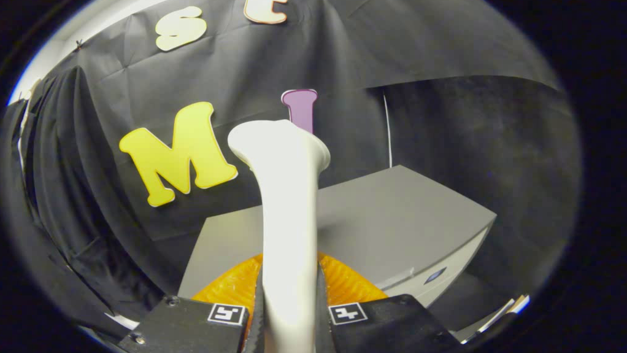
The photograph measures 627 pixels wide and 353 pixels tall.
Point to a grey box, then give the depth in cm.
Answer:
(386,221), 31.6 cm

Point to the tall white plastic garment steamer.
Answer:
(287,221)

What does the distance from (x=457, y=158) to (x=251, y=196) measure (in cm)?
71.6

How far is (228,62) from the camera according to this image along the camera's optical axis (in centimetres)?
50.9

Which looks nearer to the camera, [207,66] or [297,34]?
[207,66]

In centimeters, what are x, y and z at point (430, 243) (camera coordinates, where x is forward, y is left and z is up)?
(23.8, -17.7, -11.2)

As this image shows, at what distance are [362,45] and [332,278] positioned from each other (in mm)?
744

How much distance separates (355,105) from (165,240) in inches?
38.23

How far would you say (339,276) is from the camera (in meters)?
0.103

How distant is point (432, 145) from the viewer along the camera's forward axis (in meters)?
0.558

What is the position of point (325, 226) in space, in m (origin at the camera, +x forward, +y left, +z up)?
(0.339, -0.022, -0.101)

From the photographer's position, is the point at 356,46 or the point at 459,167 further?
the point at 356,46

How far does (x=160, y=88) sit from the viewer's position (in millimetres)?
420

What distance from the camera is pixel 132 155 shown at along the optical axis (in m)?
0.430

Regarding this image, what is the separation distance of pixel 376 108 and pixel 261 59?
471 millimetres

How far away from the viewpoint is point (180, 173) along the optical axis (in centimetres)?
54.0

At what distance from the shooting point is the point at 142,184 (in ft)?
1.588

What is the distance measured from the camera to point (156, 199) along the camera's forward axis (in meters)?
0.523

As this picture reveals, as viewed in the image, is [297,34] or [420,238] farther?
[297,34]
